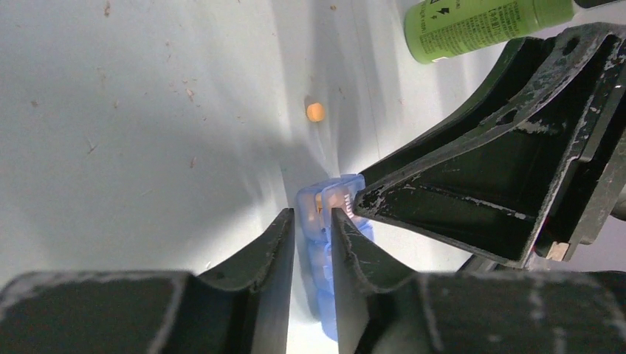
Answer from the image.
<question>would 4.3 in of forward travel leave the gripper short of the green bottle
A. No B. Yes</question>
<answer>B</answer>
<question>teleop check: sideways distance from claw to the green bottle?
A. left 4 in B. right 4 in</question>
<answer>B</answer>
